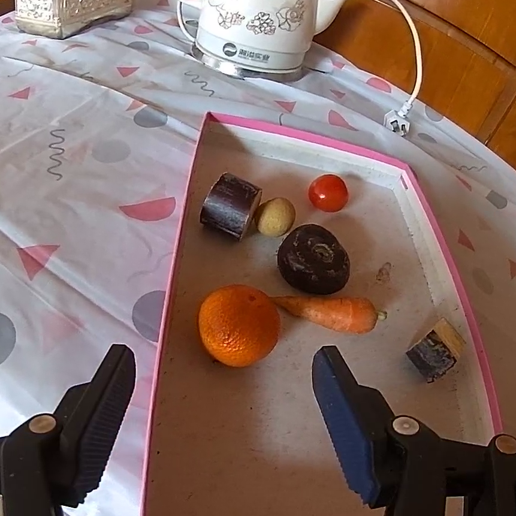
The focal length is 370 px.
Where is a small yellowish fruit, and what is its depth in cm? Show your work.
Location: (277, 214)
Edge pixels: (275, 198), (275, 236)
Apparent size = 236 − 198 = 38 px
Real size ≈ 2.3 cm
Distance from the camera = focal length × real size ÷ apparent size = 370 × 2.3 ÷ 38 = 22.4 cm
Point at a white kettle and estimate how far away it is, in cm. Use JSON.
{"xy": [263, 8], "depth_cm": 33.9}
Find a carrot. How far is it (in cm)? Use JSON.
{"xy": [343, 314], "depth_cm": 18.9}
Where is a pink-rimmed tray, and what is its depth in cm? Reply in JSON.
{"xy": [247, 498], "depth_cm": 13.5}
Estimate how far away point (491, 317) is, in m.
0.244
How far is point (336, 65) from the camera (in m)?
0.456
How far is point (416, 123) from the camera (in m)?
0.441
